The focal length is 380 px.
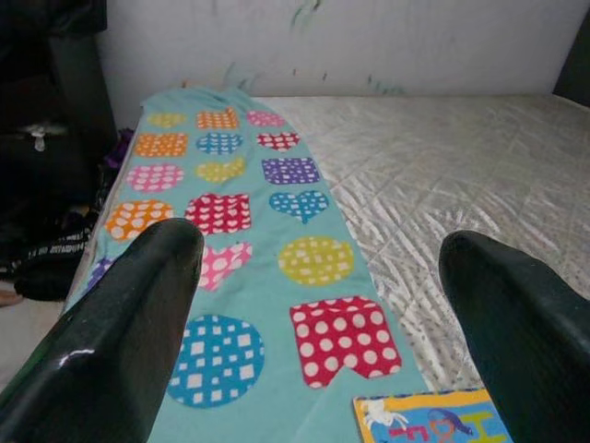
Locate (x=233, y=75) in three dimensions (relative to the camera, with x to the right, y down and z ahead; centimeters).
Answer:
(-22.5, -49.8, 127.8)

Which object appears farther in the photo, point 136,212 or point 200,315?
point 136,212

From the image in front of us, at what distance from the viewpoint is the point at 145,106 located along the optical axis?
3.578 ft

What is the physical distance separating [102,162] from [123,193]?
494mm

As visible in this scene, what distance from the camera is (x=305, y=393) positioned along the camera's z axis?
417 mm

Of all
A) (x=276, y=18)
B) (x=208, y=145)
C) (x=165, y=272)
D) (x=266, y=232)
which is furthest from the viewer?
(x=276, y=18)

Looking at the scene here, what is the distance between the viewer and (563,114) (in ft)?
4.37

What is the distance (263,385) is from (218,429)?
6.7 centimetres

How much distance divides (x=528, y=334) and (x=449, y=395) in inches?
16.46

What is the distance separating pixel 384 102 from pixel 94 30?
91.2 centimetres

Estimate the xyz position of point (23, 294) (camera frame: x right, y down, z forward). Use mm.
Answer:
(-723, 196, 972)

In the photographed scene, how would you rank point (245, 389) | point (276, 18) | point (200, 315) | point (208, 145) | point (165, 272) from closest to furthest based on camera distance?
point (165, 272) < point (245, 389) < point (200, 315) < point (208, 145) < point (276, 18)

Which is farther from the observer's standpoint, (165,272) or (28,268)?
(28,268)

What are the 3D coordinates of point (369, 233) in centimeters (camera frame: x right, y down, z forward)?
(12.7, 2.5, 67.7)

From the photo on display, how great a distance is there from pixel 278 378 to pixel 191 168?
54.1cm

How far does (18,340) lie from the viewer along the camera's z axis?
0.87 meters

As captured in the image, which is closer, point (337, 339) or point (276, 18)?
point (337, 339)

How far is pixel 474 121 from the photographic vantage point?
1227mm

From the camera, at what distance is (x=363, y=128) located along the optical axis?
111.0cm

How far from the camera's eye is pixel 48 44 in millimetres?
838

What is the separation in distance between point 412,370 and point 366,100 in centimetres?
109.5

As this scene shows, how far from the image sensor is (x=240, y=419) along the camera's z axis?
1.277 ft

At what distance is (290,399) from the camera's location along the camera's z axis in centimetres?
41.2
